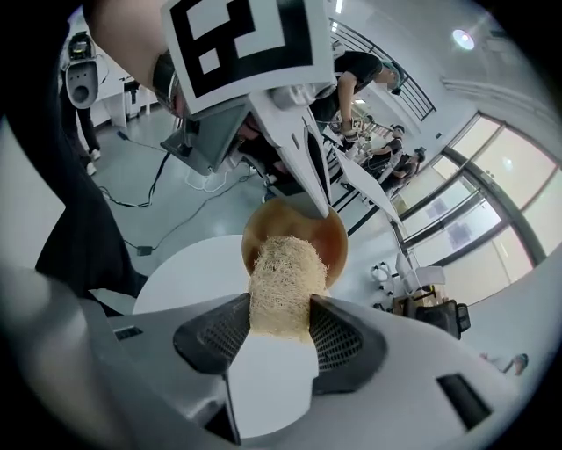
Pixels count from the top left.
**The scrubber near 284,282 is how far from the camera (inches)? Just the number.**
3.8

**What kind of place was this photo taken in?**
An indoor lab or workshop

**How far back from the lens is point 201,197 (inches)? Just the number.**
42.4

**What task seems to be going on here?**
A gripper is holding a tan, rough-textured sponge-like item up to a brown bowl, perhaps to scrub it.

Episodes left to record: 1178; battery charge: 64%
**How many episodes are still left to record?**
1178 episodes

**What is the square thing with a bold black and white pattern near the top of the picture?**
A printed fiducial marker

**Depth estimate for the bowl near 331,240, please. (Unit: inches) Just the number.**
5.8

